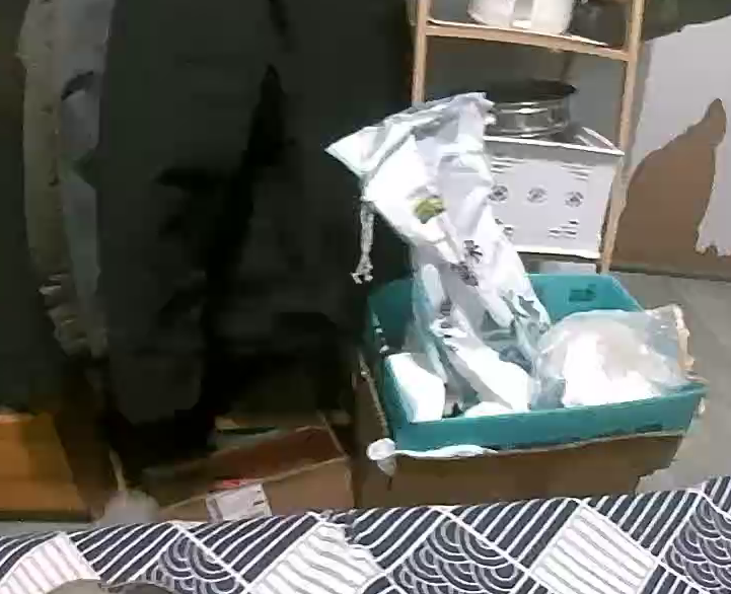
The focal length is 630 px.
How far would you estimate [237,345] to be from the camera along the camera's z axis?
0.727m

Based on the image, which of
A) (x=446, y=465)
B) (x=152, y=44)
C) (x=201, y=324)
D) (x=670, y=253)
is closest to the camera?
(x=152, y=44)

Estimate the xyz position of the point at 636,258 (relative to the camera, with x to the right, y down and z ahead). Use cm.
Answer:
(80.5, -14.4, 176.7)

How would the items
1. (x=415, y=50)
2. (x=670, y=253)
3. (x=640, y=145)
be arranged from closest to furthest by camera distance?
(x=415, y=50), (x=640, y=145), (x=670, y=253)

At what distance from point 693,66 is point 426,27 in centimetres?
113.1

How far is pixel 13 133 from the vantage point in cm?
55.6

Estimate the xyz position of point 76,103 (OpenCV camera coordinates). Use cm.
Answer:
(-27.9, -20.1, 54.1)

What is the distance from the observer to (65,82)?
53.1cm

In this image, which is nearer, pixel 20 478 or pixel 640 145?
pixel 20 478

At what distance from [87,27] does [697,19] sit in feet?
2.651

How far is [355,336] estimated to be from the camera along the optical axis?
72.5 centimetres

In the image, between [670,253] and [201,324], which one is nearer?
[201,324]

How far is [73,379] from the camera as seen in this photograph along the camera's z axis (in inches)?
26.71

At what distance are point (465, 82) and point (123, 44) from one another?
26.00 inches

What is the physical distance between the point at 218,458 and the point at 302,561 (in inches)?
18.83

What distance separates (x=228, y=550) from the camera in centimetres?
40.1

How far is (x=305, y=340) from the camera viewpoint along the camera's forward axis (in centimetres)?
72.6

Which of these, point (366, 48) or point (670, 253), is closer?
point (366, 48)

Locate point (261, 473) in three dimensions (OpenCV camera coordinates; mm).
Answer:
(-144, 231, 804)

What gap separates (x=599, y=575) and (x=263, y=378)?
0.505 meters

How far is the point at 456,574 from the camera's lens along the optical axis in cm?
38.9

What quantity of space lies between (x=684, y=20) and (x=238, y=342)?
2.595 ft

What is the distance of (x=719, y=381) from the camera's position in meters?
1.275
